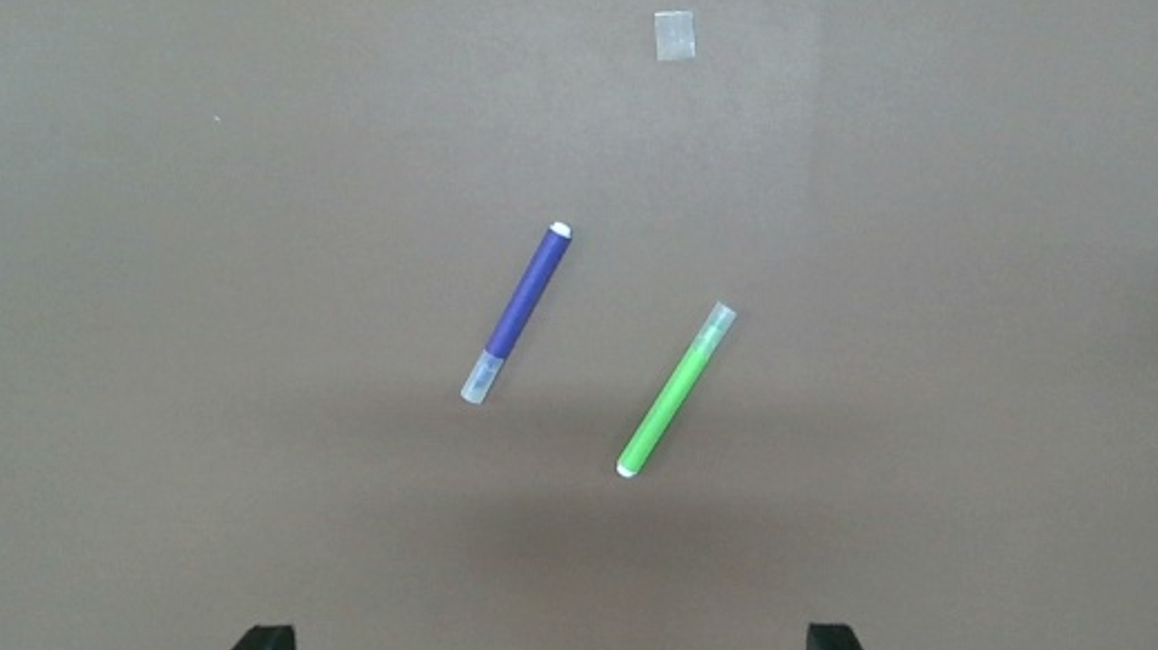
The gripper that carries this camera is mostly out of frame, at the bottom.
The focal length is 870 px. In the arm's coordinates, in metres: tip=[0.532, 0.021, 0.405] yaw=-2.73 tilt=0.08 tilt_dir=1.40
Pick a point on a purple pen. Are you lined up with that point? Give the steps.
Purple pen: at (553, 243)
Going straight down, the gripper lands at: (619, 318)
Error right in the image ≈ -0.042 m
Error up in the image ≈ 0.051 m
Image right, in the arm's axes = (cos(yaw), sin(yaw)) = (cos(-2.73), sin(-2.73)) = (-0.916, -0.400)
Image up, in the arm's axes = (-sin(yaw), cos(yaw)) = (0.400, -0.916)
Move = error right × image right + error up × image up = -0.042 × (-0.916, -0.400) + 0.051 × (0.400, -0.916) = (0.059, -0.030) m
Goal = tip + move = (0.532, 0.021) + (0.059, -0.030) = (0.591, -0.009) m
Distance to move = √(0.059² + (-0.030)²) = 0.066 m
Lined up (within 0.02 m)? 0.066 ≥ 0.02, so no
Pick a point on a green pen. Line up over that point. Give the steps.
Green pen: at (673, 397)
Going straight down, the gripper lands at: (619, 318)
Error right in the image ≈ 0.035 m
Error up in the image ≈ -0.051 m
Image right, in the arm's axes = (cos(yaw), sin(yaw)) = (cos(-2.73), sin(-2.73)) = (-0.916, -0.400)
Image up, in the arm's axes = (-sin(yaw), cos(yaw)) = (0.400, -0.916)
Move = error right × image right + error up × image up = 0.035 × (-0.916, -0.400) + (-0.051) × (0.400, -0.916) = (-0.052, 0.033) m
Goal = tip + move = (0.532, 0.021) + (-0.052, 0.033) = (0.480, 0.054) m
Distance to move = √((-0.052)² + 0.033²) = 0.062 m
Already lined up (within 0.02 m)? 0.062 ≥ 0.02, so no
